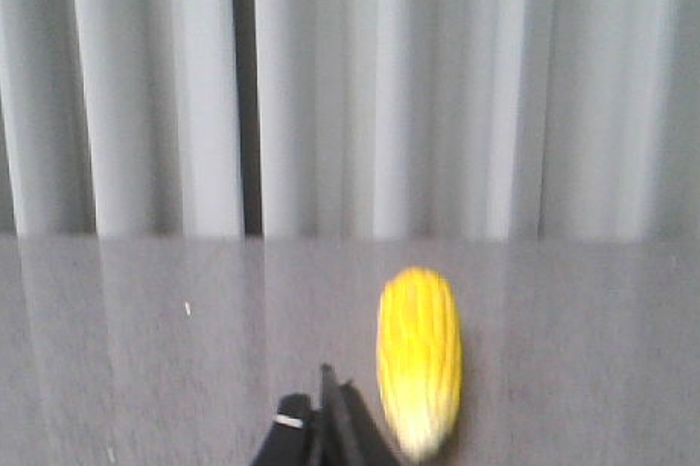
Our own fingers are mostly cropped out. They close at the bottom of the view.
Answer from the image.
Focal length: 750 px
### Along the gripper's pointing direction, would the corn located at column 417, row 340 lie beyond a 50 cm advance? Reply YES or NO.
NO

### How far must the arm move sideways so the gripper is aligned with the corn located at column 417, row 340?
2.1 in right

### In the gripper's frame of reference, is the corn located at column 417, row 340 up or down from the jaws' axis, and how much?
4.9 in down

